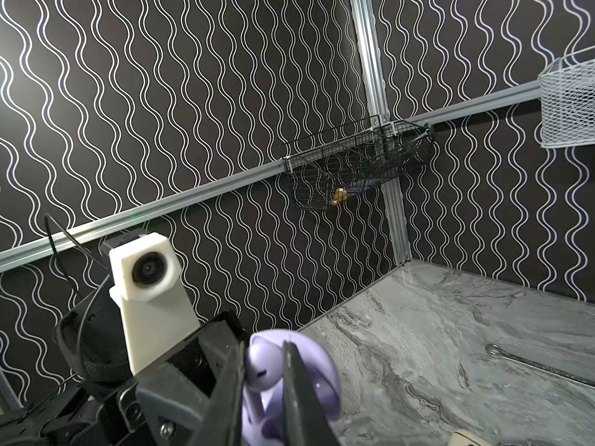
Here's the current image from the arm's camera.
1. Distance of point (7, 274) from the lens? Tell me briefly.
Around 369 mm.
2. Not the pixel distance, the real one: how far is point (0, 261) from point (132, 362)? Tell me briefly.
Looks like 443 mm.
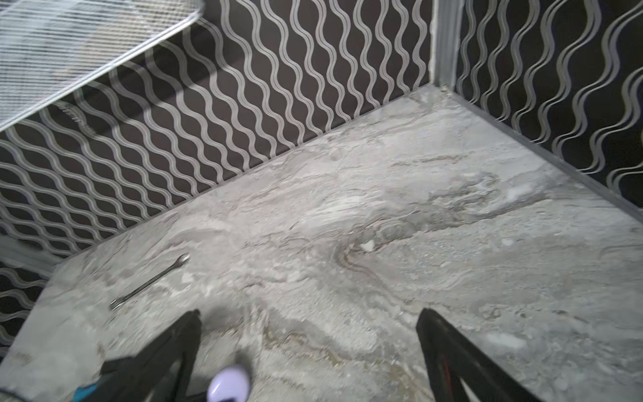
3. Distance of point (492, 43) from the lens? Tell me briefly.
Around 412 mm.
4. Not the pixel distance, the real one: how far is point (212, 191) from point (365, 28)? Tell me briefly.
Looks like 506 mm.
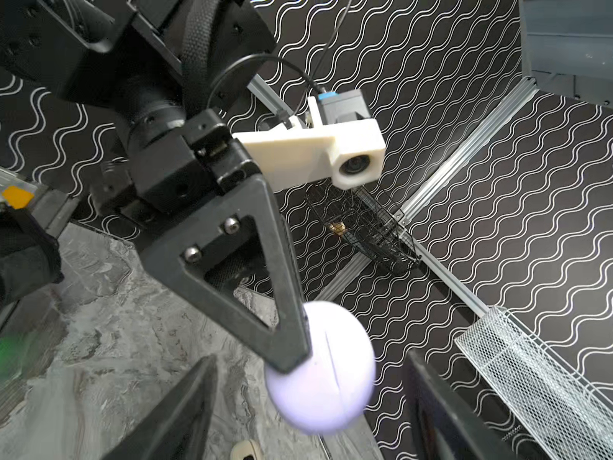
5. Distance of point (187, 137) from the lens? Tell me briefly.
Around 111 mm.
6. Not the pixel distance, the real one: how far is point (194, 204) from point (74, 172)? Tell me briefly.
Looks like 521 mm.
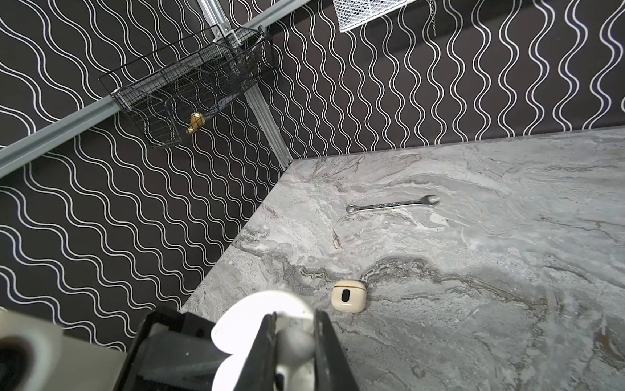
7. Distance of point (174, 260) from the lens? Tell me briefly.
Around 575 mm.
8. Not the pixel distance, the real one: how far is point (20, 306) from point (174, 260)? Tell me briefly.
Looks like 252 mm.
